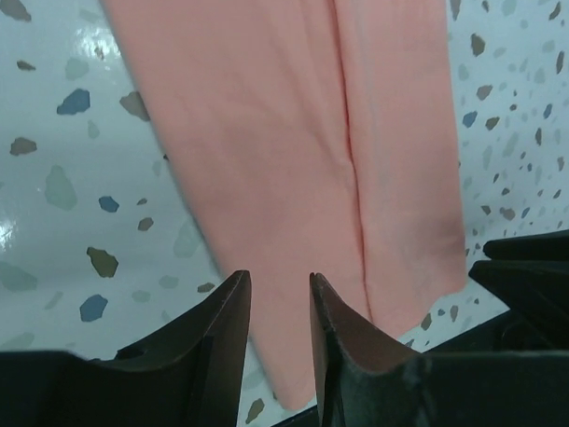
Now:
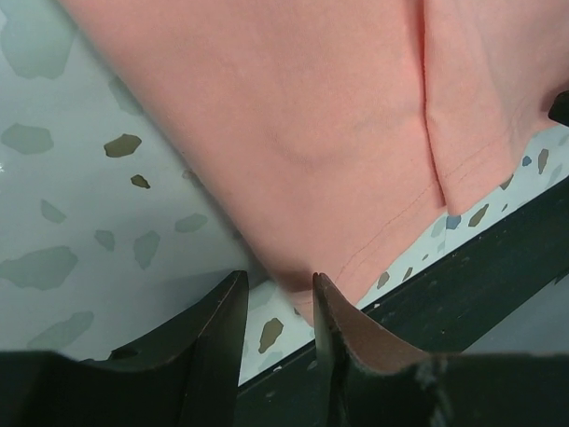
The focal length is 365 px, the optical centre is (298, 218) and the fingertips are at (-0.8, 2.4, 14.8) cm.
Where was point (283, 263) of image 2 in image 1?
[268, 364]
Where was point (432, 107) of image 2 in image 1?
[368, 279]
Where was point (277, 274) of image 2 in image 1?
[266, 368]
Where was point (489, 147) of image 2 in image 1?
[405, 304]
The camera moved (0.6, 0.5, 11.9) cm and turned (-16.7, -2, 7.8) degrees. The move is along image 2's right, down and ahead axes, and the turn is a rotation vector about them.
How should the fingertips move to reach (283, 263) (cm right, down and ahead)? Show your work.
Same point in image 1: (268, 364)
Lens distortion: small, but the shift is too small to rely on once the turn is undone
Depth ≈ 15.0 cm
Right of the camera = (x − centre x) × depth ÷ focal length = (283 − 298) × 15.0 ÷ 365 = -0.6 cm
Down from the camera = (y − centre y) × depth ÷ focal length = (263 − 218) × 15.0 ÷ 365 = 1.8 cm
Offset = (right, down, depth) − fingertips = (-0.6, 1.8, 15.0) − (-0.8, 2.4, 14.8) = (0.2, -0.6, 0.2) cm
Between the fingers? maybe
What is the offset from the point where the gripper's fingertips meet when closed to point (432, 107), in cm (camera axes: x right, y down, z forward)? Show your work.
Same point in image 1: (368, 279)
Lens distortion: small
With the camera's turn undone = (368, 279) rotated by (16.7, 2, -7.8) degrees = (382, 161)
Parallax in y = 161 − 107 = 54 px
Pixels from centre = 161 − 218 = -57 px
Depth = (focal length × move down − pixels from centre × move ahead) ÷ parallax = (365 × 0.5 − (-57) × 11.9) ÷ 54 = (182.5 − (-678.3)) ÷ 54 = 860.8 ÷ 54 = 15.9 cm
Right of the camera = (x − centre x) × depth ÷ focal length = (432 − 298) × 15.9 ÷ 365 = 5.8 cm
Down from the camera = (y − centre y) × depth ÷ focal length = (107 − 218) × 15.9 ÷ 365 = -4.8 cm
Offset = (right, down, depth) − fingertips = (5.8, -4.8, 15.9) − (-0.8, 2.4, 14.8) = (6.6, -7.2, 1.1) cm
Between the fingers? no
